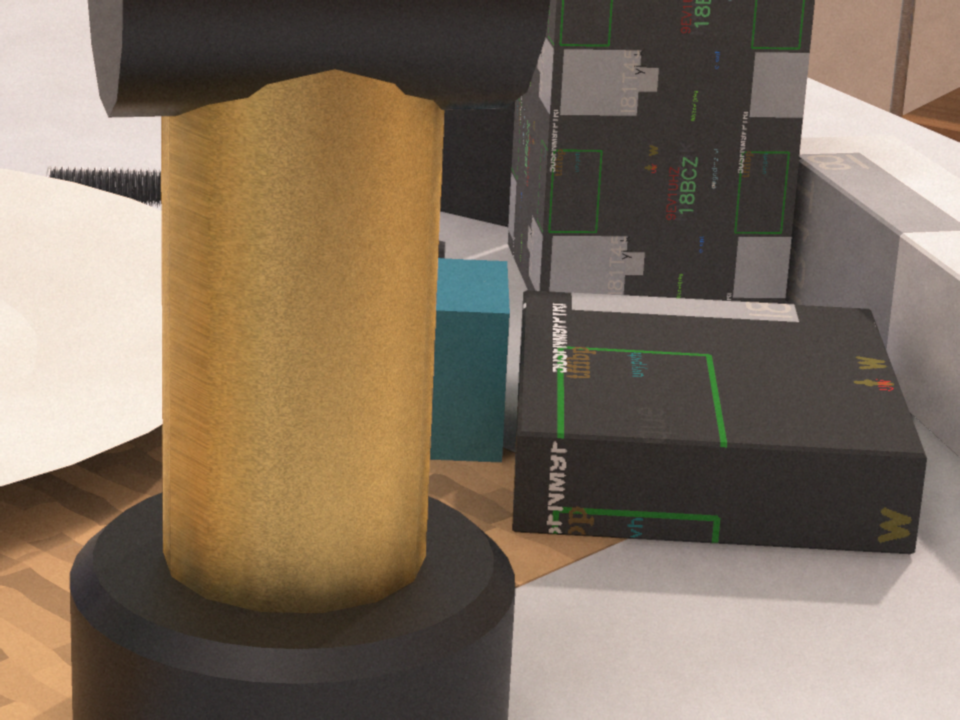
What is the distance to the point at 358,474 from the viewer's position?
1.216 feet

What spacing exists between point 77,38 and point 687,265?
359 millimetres

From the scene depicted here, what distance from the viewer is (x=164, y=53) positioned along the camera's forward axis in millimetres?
333

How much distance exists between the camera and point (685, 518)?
0.49 metres

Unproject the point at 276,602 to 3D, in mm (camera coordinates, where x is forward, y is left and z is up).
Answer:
(375, 34, -40)

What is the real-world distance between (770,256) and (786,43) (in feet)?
0.19

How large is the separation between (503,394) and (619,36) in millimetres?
122

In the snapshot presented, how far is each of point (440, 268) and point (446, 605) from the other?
0.17 meters

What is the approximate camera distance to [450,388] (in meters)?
0.52

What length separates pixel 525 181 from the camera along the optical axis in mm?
639

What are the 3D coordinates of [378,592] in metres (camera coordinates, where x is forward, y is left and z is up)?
(0.381, 0.017, -0.039)

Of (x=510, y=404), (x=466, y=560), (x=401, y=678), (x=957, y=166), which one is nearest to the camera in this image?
(x=401, y=678)

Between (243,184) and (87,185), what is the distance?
0.33 metres

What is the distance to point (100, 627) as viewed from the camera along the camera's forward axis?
0.38 metres

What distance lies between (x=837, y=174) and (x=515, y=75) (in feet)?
0.90

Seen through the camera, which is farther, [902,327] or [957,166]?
[957,166]

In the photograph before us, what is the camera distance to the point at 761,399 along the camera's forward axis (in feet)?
1.66

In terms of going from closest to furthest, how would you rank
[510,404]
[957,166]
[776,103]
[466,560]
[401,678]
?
[401,678] → [466,560] → [510,404] → [776,103] → [957,166]

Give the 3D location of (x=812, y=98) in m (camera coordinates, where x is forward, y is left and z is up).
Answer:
(0.855, -0.125, 0.098)

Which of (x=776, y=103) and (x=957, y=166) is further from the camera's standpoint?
(x=957, y=166)

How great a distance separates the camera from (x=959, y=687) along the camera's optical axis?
0.44 meters

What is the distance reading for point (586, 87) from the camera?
59.7cm

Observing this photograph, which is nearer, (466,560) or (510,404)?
(466,560)
